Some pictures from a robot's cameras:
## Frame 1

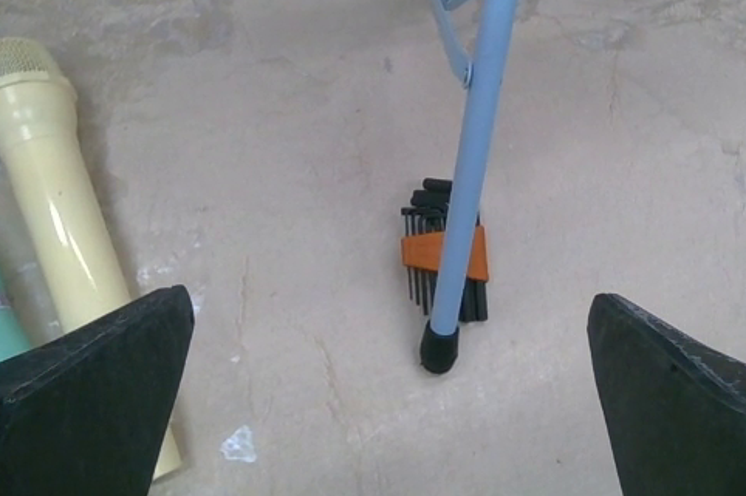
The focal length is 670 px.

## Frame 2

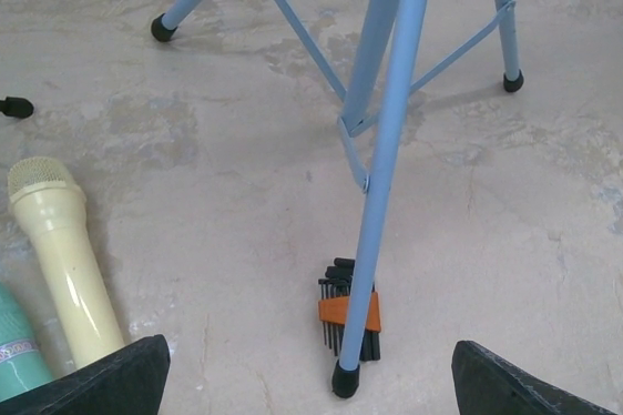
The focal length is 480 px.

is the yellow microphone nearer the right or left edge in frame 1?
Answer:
left
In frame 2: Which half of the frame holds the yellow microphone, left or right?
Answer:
left
